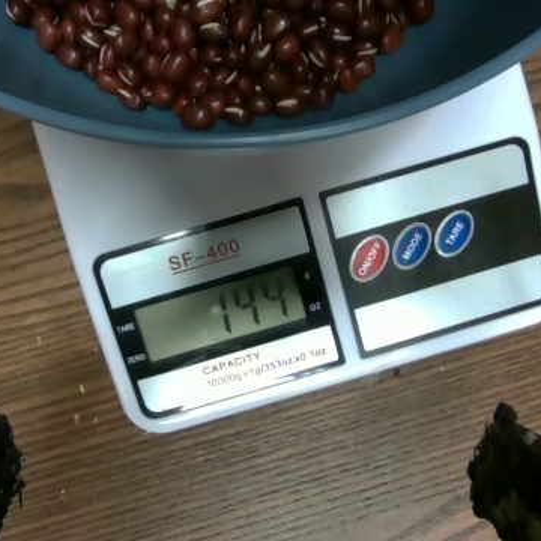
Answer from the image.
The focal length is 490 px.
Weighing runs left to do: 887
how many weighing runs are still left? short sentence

There are 887 weighing runs left.

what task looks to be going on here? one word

Weighing

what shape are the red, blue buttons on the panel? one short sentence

The buttons are round.

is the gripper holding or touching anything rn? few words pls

Nothing, it's empty.

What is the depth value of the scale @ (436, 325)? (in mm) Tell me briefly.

Looking through the camera, the scale @ (436, 325) is about 162 mm away.

